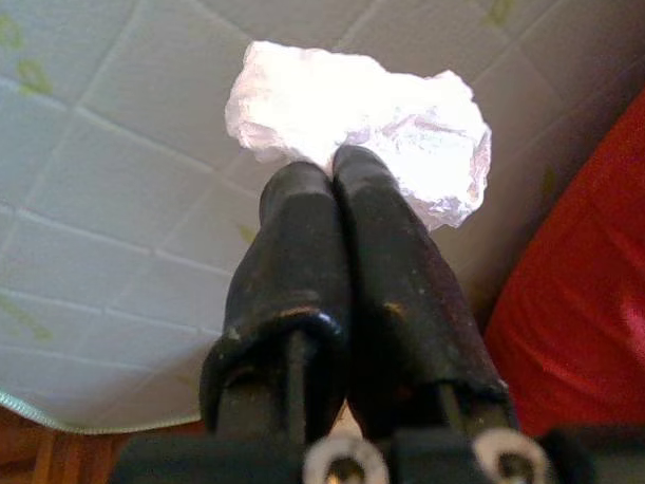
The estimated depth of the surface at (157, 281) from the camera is 16.0 in.
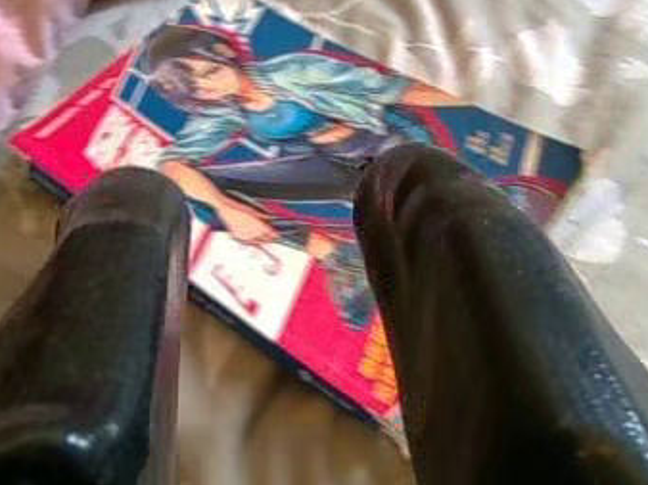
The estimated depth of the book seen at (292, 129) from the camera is 13.6 in.
